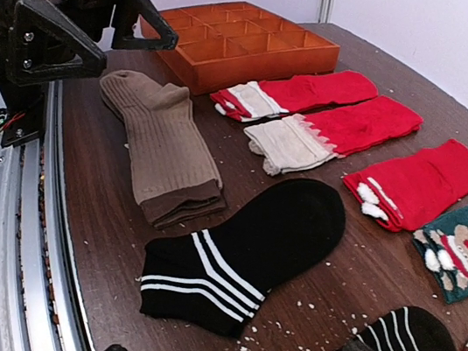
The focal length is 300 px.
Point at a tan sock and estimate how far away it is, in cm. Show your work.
Position in the image: (164, 144)
Edge pixels: (129, 153), (199, 130)
Apparent size = √((199 − 129)² + (153 − 130)²) = 74 px
Real size ≈ 8.5 cm
Depth = focal length × real size ÷ apparent size = 300 × 8.5 ÷ 74 = 34.5 cm
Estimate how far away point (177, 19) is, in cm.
52.4
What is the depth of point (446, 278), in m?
0.216
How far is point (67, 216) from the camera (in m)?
0.262
